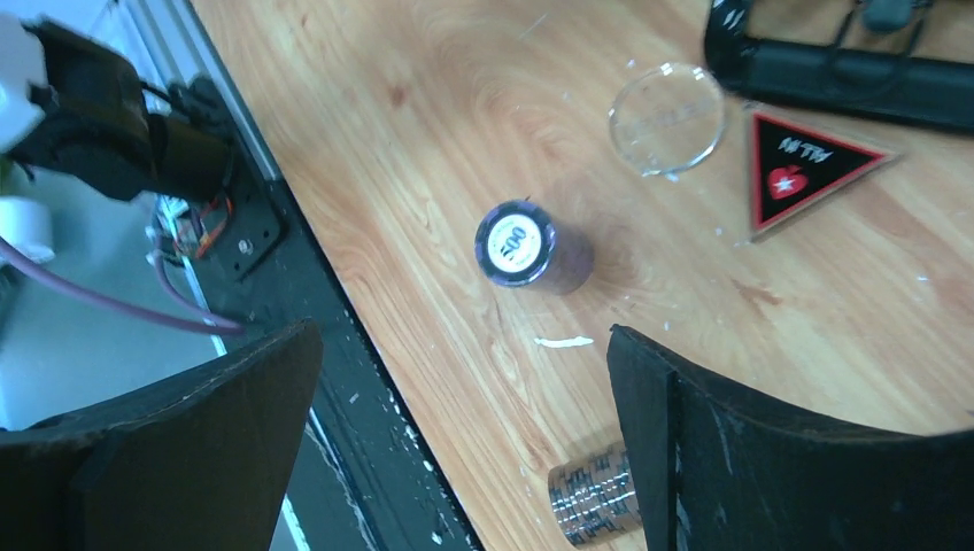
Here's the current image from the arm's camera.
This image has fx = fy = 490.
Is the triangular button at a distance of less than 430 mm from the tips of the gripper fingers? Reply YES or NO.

YES

